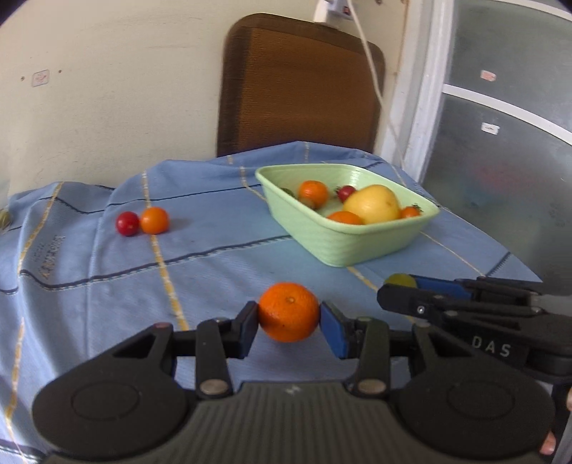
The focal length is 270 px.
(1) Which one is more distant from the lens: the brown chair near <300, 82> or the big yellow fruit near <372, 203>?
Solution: brown chair
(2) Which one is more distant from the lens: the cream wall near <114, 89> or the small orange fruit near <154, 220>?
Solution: cream wall
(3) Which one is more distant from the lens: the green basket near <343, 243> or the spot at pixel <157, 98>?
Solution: spot at pixel <157, 98>
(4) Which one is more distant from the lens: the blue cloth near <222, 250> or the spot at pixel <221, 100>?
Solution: spot at pixel <221, 100>
